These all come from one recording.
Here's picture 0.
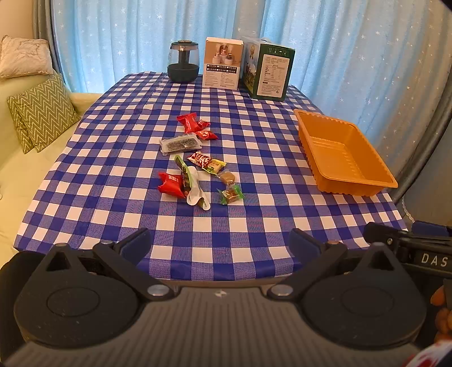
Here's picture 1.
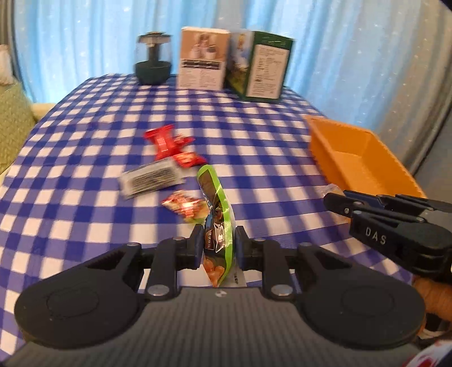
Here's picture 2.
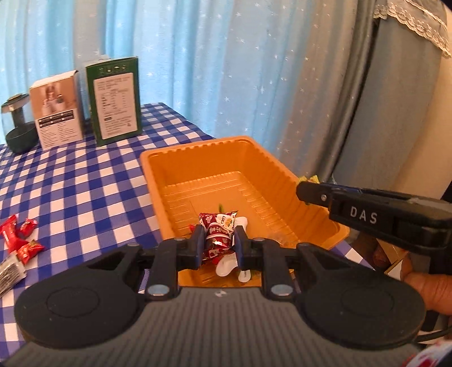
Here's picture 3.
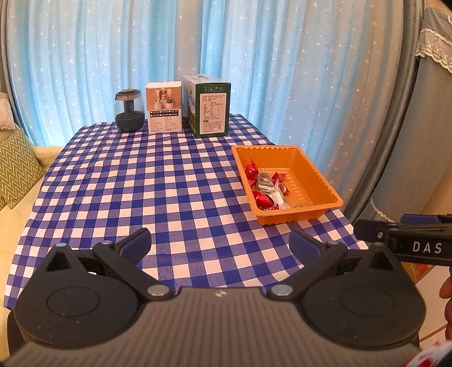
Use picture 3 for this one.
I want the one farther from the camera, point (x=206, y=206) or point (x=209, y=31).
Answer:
point (x=209, y=31)
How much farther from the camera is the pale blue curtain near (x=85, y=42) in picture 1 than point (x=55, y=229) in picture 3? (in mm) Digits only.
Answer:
337
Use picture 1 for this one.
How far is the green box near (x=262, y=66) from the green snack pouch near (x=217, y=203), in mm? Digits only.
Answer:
480
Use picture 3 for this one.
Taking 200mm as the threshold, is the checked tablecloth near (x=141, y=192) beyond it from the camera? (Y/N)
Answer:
Y
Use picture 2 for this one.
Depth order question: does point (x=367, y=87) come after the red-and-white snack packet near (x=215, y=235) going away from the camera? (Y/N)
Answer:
Y
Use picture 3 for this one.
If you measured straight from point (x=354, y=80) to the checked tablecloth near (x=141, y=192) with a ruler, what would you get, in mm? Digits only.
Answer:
1208
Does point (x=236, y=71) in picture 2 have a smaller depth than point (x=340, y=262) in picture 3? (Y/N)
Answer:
N
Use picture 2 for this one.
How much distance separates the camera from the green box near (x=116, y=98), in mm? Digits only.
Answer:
422
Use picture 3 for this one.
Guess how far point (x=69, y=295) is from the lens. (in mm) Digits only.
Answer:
46
